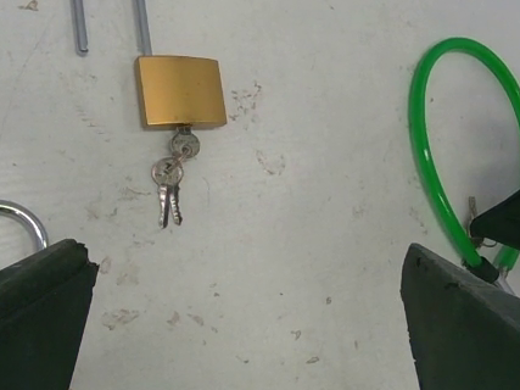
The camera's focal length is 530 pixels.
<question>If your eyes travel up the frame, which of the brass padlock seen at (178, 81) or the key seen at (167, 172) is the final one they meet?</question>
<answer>The brass padlock</answer>
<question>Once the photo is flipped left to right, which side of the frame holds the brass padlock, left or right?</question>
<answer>Right</answer>
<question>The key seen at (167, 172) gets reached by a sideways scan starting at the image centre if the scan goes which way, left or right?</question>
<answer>Left</answer>
